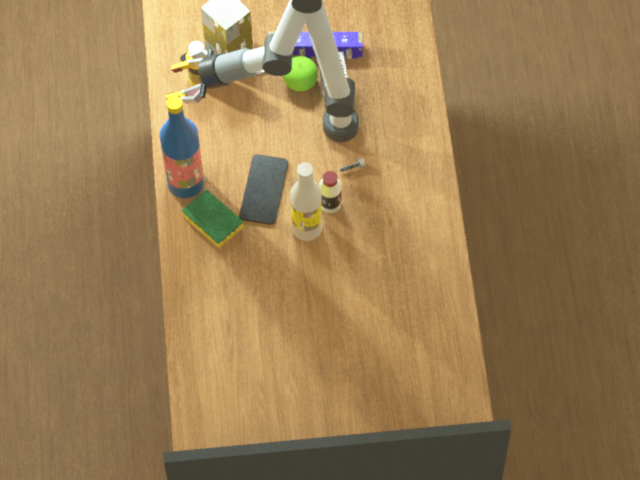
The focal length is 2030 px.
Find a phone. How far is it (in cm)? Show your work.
Pixel: (263, 189)
Edge pixels: (246, 185), (281, 193)
Apparent size = sqrt((281 - 246)^2 + (193 - 185)^2) = 36 px
Actual size: about 7.3 cm
Depth = focal length * actual size / apparent size = 2030 * 7.3 / 36 = 411.6 cm
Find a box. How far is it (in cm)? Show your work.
Pixel: (226, 26)
Edge pixels: (203, 28), (251, 24)
Apparent size = sqrt((251 - 203)^2 + (28 - 24)^2) = 48 px
Actual size: about 10.0 cm
Depth = focal length * actual size / apparent size = 2030 * 10.0 / 48 = 422.9 cm
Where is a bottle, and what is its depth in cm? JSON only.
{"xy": [330, 192], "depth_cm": 400.8}
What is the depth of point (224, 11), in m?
4.101
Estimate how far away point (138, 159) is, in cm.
511.8
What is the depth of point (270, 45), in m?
3.880
